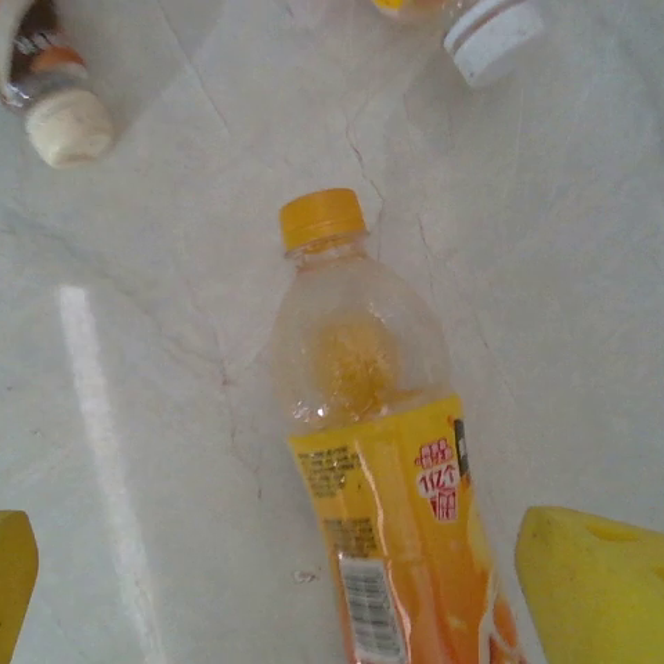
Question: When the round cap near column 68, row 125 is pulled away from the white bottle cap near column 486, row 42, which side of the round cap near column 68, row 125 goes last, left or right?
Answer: right

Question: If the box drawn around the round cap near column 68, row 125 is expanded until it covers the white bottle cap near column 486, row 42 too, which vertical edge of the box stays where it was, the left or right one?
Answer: left

